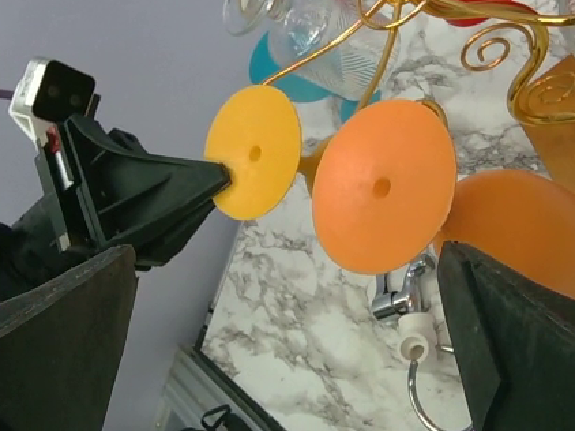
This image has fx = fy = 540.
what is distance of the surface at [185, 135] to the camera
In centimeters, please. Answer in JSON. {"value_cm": 86.3}
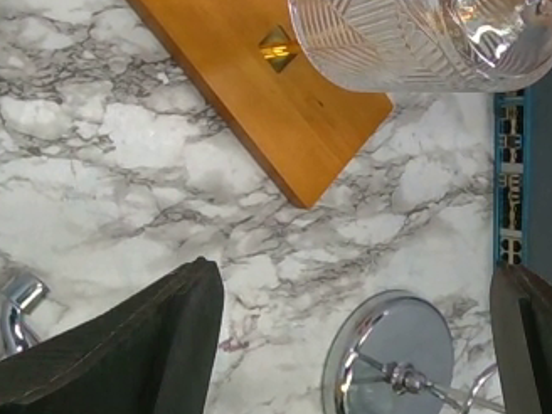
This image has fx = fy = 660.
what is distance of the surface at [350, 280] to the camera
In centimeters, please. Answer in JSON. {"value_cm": 56.2}
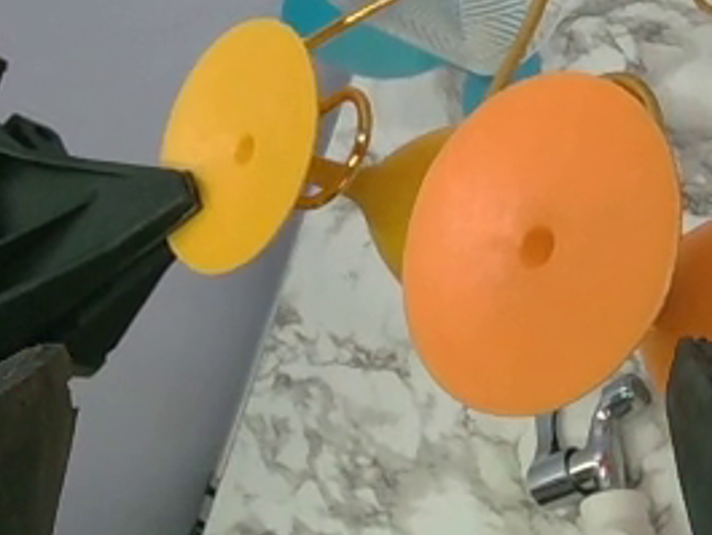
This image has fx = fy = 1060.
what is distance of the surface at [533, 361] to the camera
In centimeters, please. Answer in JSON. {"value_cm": 21.5}
